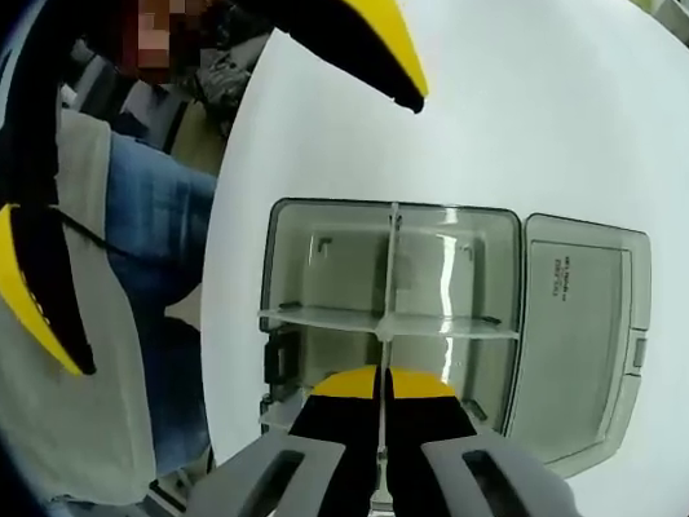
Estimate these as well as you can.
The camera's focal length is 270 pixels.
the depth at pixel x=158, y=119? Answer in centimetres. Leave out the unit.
101.6
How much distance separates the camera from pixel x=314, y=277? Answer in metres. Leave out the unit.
0.167
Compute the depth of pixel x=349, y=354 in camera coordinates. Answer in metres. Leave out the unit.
0.156
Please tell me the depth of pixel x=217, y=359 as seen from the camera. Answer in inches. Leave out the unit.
6.9
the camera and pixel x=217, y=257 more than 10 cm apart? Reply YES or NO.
YES
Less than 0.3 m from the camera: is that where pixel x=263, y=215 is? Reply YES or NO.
YES
